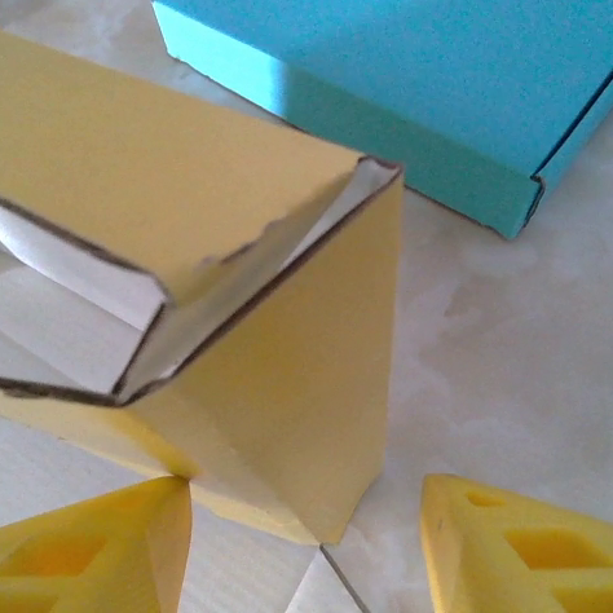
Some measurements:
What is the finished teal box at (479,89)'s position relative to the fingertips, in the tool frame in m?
Right: 0.063 m, up: 0.064 m and forward: 0.128 m
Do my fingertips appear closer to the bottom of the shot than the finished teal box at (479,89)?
Yes
